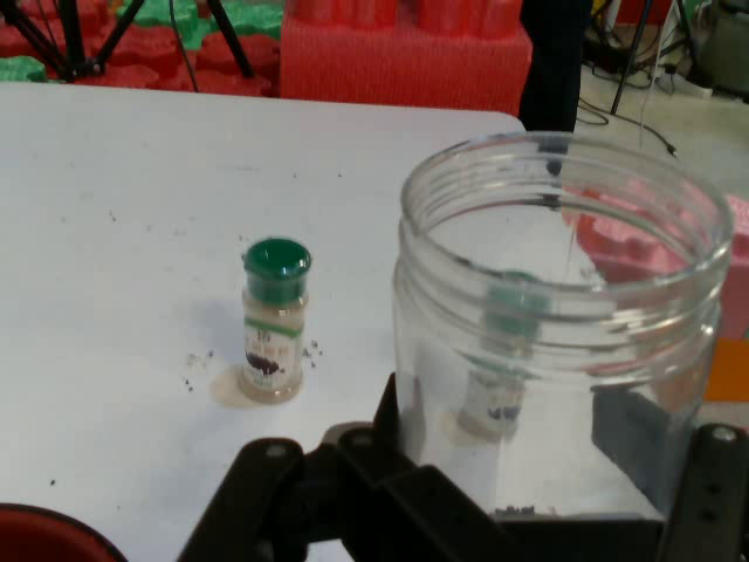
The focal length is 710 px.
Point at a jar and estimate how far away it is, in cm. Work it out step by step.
Position in the image: (276, 262)
Edge pixels: (245, 319), (303, 321)
Apparent span = sqrt((303 - 245)**2 + (321 - 319)**2) = 58 px
Actual span ~ 3.3 cm
Distance from the camera = focal length * actual span / apparent span = 710 * 3.3 / 58 = 40.4 cm
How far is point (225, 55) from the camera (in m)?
1.010
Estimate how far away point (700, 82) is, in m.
2.341
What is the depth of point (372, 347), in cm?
48.6
